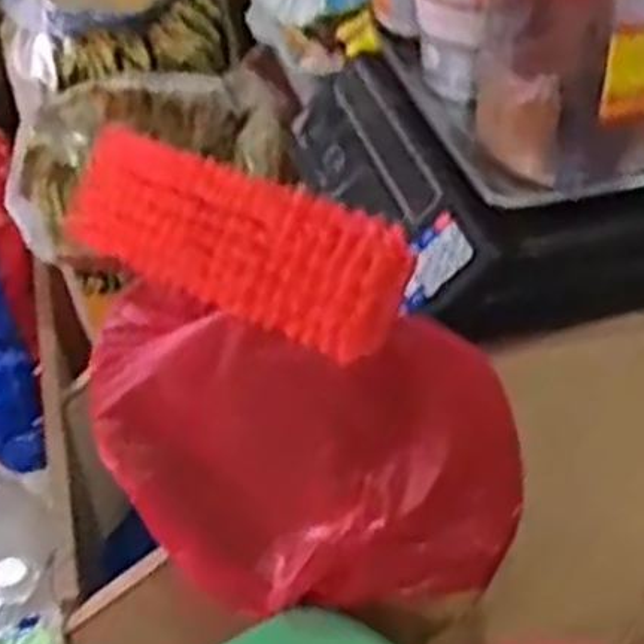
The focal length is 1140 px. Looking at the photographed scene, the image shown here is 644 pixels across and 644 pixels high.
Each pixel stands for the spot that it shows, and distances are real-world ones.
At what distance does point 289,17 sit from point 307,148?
0.259 meters

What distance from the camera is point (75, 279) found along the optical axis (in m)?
1.177

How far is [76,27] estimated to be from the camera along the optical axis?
1291mm

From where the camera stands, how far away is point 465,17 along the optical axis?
2.900 feet

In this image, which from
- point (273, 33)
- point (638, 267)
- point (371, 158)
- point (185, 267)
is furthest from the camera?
point (273, 33)

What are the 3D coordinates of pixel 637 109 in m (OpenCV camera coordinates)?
(0.215, -0.143, 0.806)

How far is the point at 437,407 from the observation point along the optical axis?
0.727 meters

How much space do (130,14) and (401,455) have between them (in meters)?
0.723

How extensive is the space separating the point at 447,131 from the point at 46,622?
0.573 metres

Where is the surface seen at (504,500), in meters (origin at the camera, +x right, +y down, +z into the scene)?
(0.128, 0.125, 0.792)

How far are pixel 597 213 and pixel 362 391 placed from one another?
22.5 cm

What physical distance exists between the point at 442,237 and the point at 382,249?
0.263m

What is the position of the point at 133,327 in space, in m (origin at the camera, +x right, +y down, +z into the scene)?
(-0.136, 0.004, 0.821)

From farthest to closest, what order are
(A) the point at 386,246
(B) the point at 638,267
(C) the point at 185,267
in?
1. (B) the point at 638,267
2. (C) the point at 185,267
3. (A) the point at 386,246

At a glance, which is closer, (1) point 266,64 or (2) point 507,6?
(2) point 507,6

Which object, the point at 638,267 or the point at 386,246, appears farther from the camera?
the point at 638,267

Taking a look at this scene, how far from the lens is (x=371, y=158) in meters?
0.963

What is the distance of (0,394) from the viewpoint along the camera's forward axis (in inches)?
73.28

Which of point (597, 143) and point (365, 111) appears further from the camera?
point (365, 111)

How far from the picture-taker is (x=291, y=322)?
626mm

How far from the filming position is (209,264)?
0.654 m

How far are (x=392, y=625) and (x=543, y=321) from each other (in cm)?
26.1

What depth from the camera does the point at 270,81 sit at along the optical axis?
119.8 centimetres
